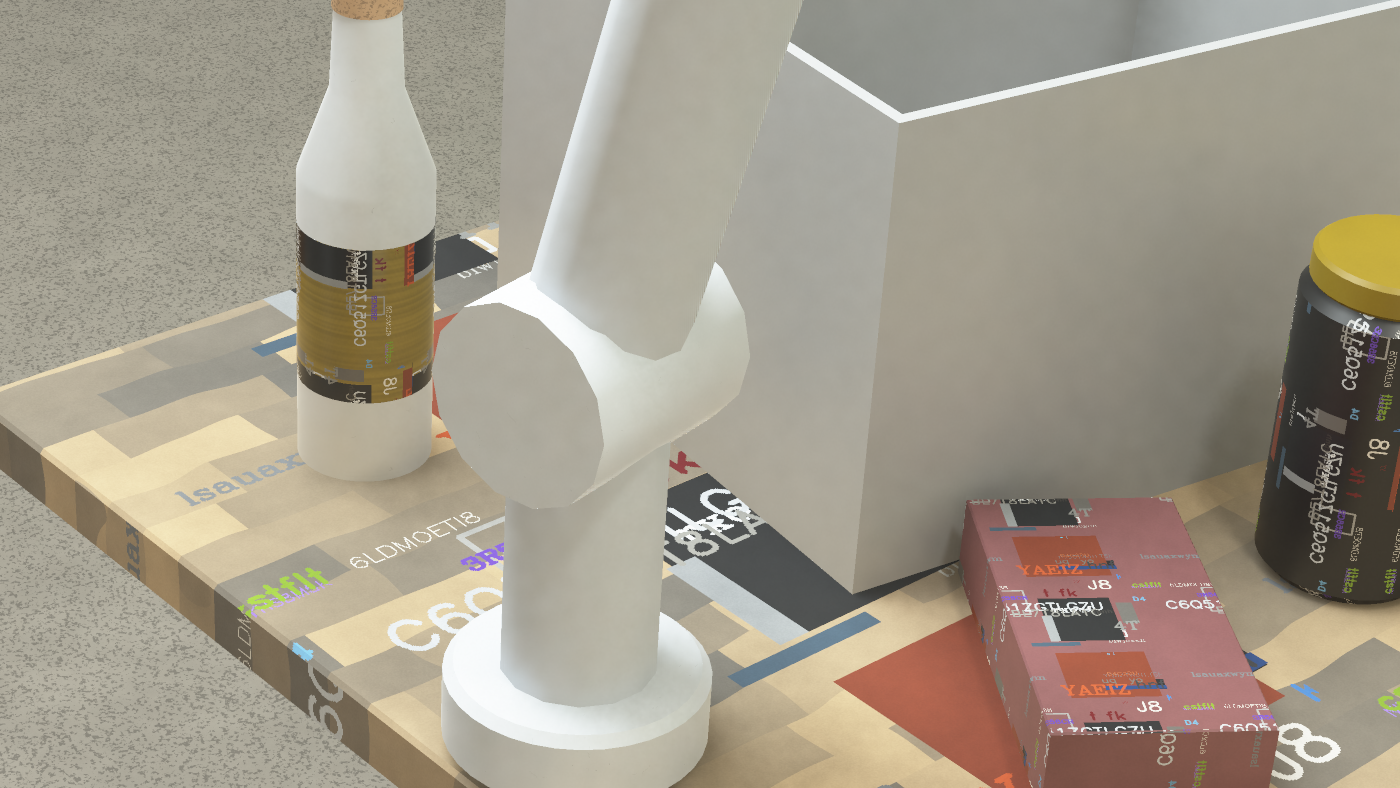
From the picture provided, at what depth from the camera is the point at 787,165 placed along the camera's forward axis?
129.4cm

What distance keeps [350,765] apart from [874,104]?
4.172 feet

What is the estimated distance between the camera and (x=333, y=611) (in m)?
1.295

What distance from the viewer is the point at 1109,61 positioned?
1700mm

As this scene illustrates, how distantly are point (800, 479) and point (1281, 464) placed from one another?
205mm

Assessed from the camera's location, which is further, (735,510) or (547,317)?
(735,510)

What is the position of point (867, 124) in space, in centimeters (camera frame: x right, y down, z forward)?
(6.6, -10.6, 123.8)

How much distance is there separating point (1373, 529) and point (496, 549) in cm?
37.2

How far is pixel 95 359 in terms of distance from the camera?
4.803 feet

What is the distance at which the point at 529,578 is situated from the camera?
1.167 metres

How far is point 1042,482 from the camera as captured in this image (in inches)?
53.77

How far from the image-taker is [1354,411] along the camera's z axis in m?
1.296

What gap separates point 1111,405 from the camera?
1368mm

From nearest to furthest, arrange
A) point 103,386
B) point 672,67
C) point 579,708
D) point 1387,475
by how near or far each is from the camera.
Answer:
point 672,67
point 579,708
point 1387,475
point 103,386

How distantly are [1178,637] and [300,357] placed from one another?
1.320ft

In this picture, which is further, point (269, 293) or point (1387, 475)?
point (269, 293)

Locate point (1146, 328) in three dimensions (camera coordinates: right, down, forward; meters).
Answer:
(0.193, -0.028, 1.358)
